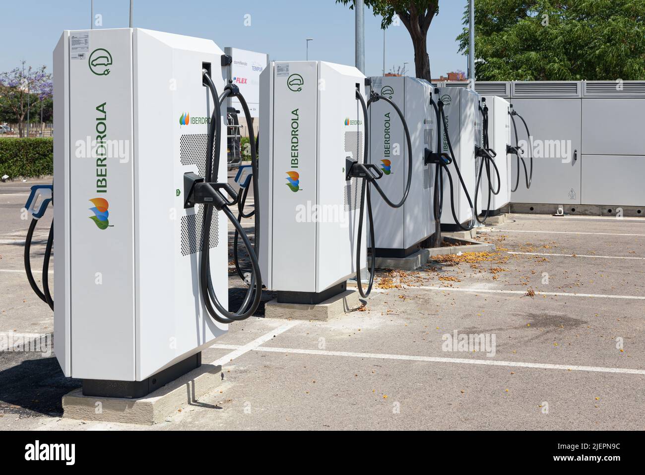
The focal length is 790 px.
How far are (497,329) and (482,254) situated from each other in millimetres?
5054

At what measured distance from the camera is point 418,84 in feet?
34.7

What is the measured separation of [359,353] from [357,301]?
1.95 metres

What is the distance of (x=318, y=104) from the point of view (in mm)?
7512

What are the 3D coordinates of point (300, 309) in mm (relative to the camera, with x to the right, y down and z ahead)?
(-221, 718, 7906)

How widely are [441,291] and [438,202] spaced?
293cm

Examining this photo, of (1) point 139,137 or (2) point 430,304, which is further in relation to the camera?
(2) point 430,304

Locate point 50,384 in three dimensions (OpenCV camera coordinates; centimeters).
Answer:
(-198, 107, 576)

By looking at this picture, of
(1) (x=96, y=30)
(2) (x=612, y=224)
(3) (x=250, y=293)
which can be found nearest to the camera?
(1) (x=96, y=30)

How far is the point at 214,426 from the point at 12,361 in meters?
2.35

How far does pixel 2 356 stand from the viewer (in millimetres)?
6527

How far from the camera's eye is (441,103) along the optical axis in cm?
1139

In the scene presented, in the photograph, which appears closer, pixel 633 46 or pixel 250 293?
pixel 250 293

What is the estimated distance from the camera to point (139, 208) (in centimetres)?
468

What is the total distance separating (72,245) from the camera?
15.7 ft

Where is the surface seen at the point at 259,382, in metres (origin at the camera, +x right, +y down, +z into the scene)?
(-0.46, 1.06, 5.80)

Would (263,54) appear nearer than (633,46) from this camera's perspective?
No

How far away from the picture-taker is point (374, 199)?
10.4m

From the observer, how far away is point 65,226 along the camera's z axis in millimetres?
4793

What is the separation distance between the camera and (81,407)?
196 inches

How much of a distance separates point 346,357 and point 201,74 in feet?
8.61

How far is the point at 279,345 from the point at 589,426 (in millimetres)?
2866

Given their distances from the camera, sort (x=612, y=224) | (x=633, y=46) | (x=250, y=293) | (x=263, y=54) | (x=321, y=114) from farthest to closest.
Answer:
(x=263, y=54) > (x=633, y=46) > (x=612, y=224) > (x=321, y=114) > (x=250, y=293)
